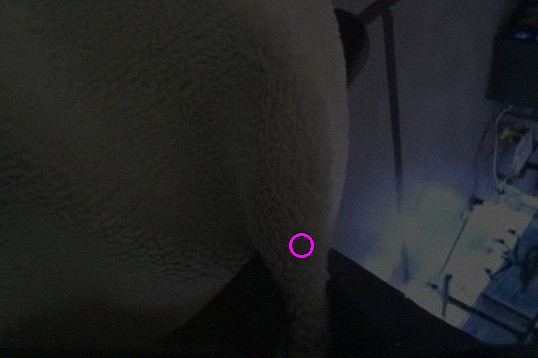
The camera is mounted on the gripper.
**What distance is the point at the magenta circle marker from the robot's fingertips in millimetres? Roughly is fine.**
Roughly 18 millimetres.

